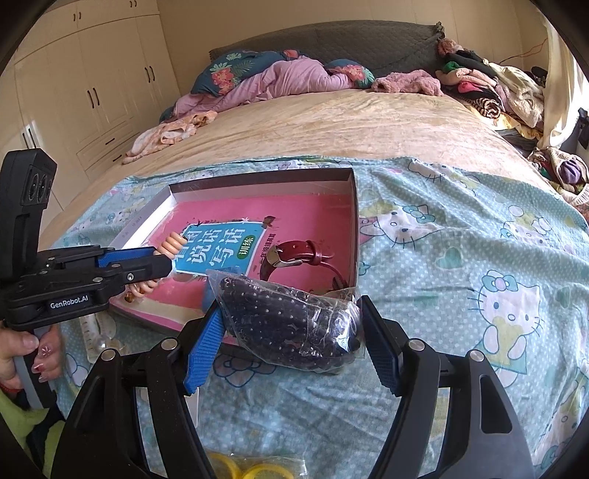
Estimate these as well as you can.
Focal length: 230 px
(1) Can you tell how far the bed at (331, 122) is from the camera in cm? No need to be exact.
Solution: approx. 56 cm
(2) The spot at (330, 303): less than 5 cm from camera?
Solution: no
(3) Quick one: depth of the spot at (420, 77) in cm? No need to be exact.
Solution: approx. 94 cm
